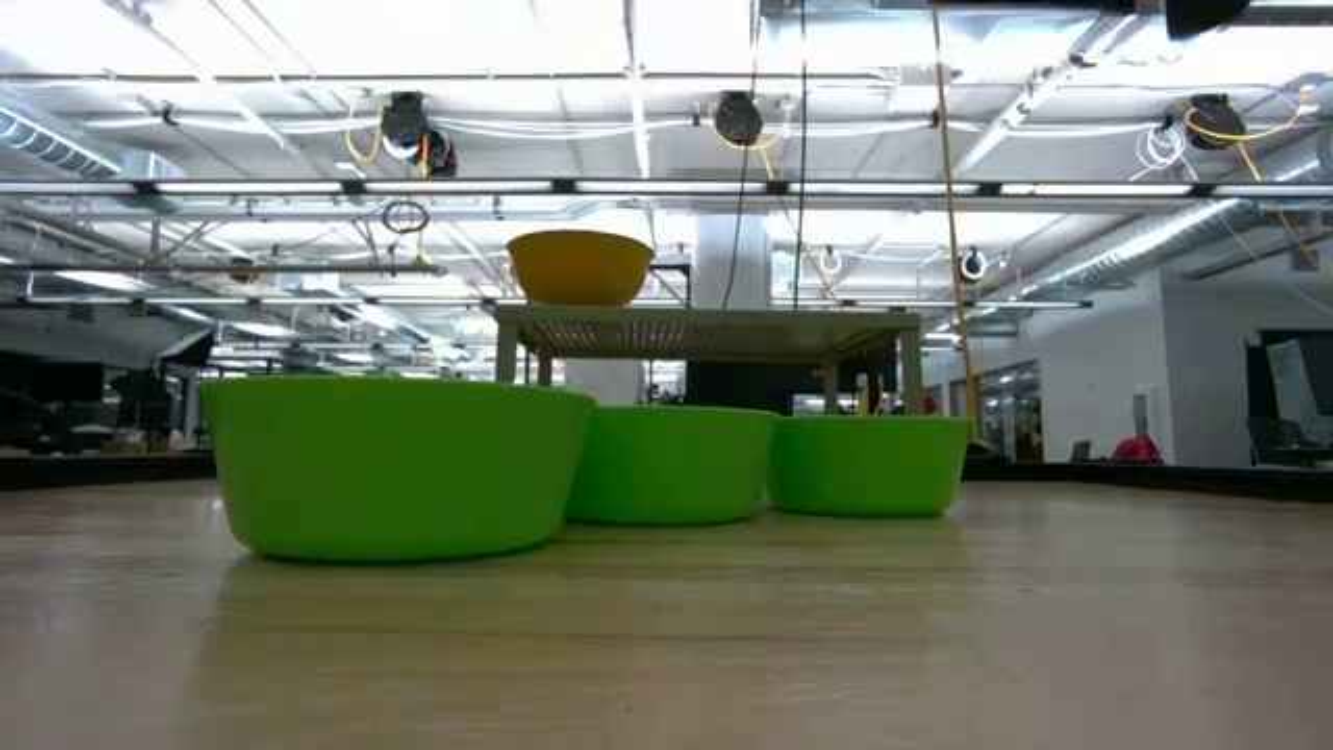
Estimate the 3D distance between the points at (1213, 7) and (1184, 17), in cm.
0.6
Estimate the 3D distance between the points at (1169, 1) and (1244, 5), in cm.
1.8
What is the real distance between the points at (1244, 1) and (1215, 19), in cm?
0.7
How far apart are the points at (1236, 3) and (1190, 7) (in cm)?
1.0
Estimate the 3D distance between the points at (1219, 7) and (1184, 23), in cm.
0.8
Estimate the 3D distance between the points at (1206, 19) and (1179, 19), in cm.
0.7
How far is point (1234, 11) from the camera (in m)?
0.185
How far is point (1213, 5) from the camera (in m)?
0.183
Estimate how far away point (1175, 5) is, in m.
0.187
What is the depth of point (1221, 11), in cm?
18.5
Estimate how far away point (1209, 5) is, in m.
0.184
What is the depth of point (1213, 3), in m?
0.183
